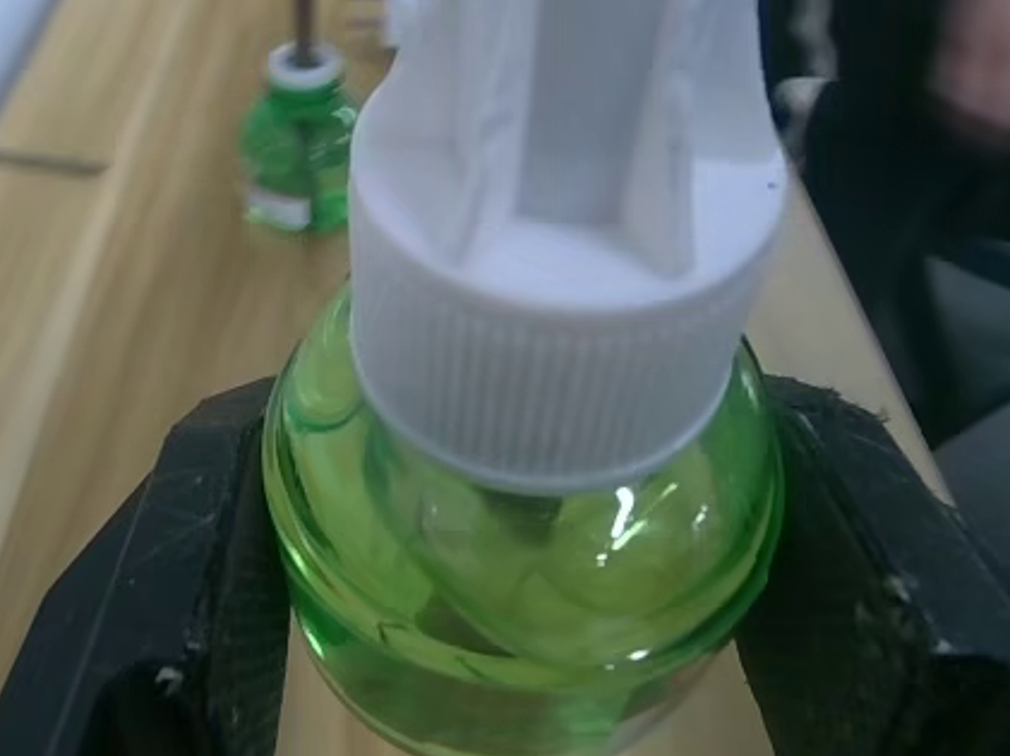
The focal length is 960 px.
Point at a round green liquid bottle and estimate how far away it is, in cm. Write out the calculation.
Position in the image: (509, 637)
Endpoints: (275, 514), (764, 582)
Span in the image = √((764 − 275)² + (582 − 514)²) = 494 px
Actual span ≈ 3.7 cm
Depth = focal length × actual span ÷ span in the image = 960 × 3.7 ÷ 494 = 7.2 cm
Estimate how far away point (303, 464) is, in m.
0.071
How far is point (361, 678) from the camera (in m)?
0.074
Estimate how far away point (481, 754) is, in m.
0.077
